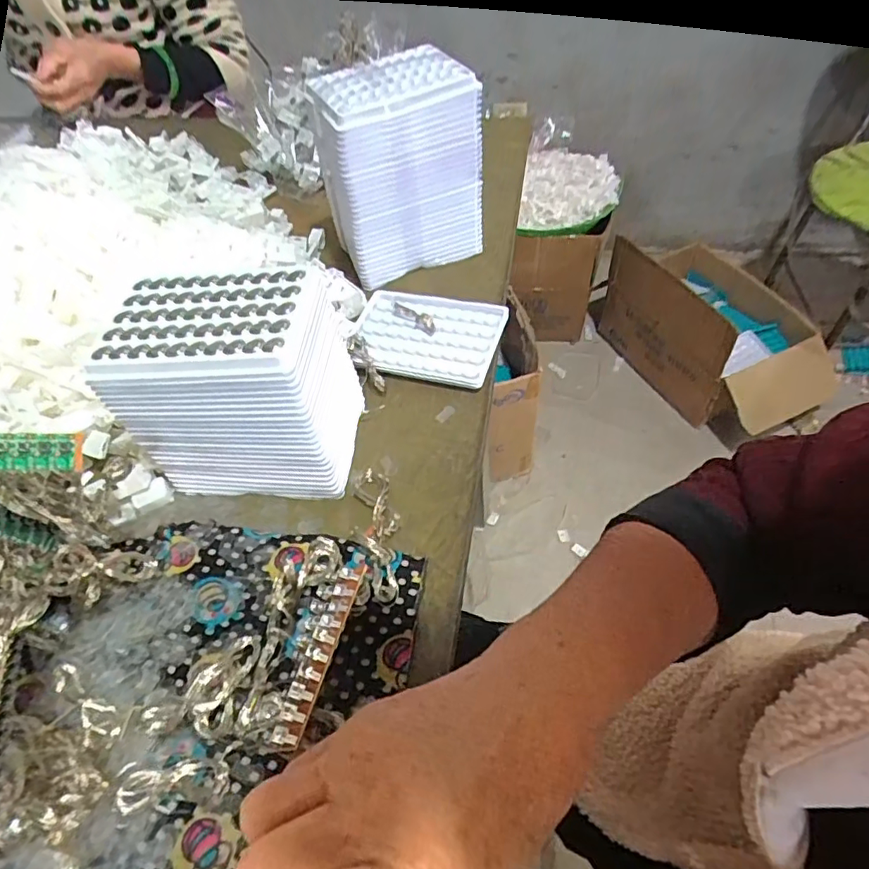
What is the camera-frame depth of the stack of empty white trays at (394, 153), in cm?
51.7
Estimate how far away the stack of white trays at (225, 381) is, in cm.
37.8
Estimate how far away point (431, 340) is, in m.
0.478
